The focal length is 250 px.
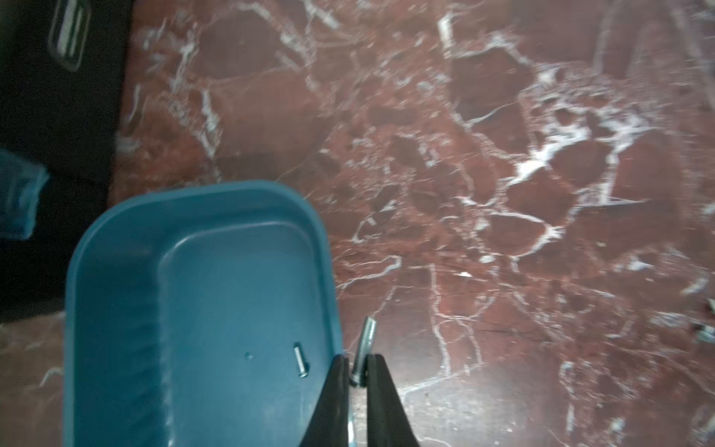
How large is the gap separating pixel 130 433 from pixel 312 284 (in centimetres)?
16.5

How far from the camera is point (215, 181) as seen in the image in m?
0.237

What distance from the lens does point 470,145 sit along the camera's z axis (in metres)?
0.257

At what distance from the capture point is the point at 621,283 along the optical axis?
0.807ft

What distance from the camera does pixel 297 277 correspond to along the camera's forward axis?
0.731 ft

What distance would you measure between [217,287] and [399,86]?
0.833ft

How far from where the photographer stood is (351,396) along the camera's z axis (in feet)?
0.699

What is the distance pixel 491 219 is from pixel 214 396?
0.290 m

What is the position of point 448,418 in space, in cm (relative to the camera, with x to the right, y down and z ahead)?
(8.1, 16.0, 21.9)

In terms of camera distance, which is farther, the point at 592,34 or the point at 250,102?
the point at 592,34

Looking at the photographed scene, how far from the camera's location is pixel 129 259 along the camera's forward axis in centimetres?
19.6

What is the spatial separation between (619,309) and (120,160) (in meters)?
0.497

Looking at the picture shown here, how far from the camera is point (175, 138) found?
0.788ft

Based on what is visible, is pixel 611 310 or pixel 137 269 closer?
pixel 137 269

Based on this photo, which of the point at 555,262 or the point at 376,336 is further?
the point at 555,262

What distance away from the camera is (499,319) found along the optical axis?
0.234 meters

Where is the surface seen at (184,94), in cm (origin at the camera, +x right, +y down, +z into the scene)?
(-17.0, -11.9, 24.7)

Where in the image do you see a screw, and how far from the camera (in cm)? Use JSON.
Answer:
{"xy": [365, 341], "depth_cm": 9.7}

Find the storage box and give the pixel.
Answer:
[217,190]
